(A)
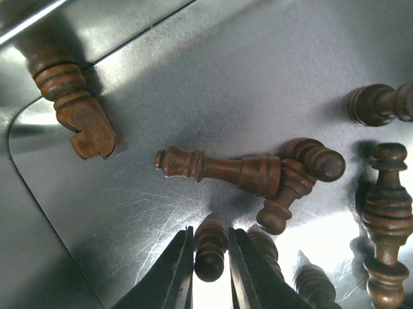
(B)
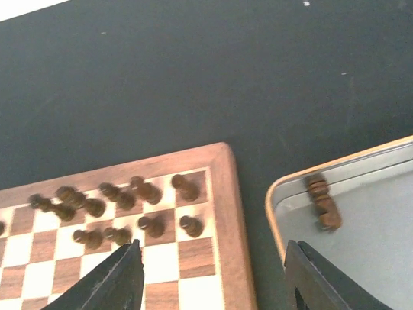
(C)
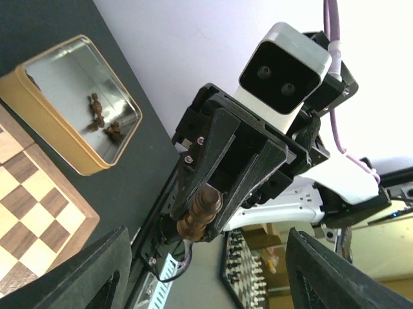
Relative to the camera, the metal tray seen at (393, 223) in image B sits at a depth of 0.228 m.
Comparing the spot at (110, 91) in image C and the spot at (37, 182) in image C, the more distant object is the spot at (110, 91) in image C.
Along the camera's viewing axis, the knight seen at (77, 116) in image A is 0.094 m out.
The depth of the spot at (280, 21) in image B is 0.349 m.
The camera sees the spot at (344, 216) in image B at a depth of 0.240 m.
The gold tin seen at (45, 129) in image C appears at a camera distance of 0.353 m.
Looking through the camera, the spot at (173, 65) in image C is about 0.693 m away.
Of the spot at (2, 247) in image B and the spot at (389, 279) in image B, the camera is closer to the spot at (389, 279) in image B.
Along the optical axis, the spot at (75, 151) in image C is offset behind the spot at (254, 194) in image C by 0.164 m.
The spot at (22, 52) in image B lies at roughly 0.478 m from the camera.
